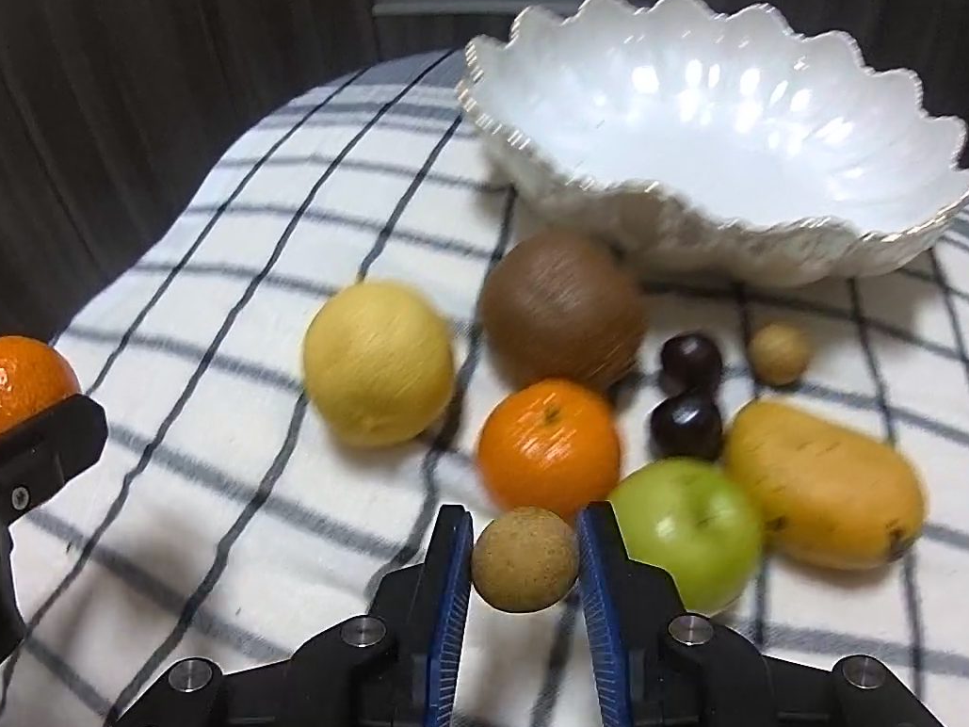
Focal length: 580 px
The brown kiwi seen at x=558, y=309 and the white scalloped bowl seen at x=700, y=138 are 21.9 cm apart.
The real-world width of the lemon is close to 5.1 cm.
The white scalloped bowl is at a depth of 34.2 cm.
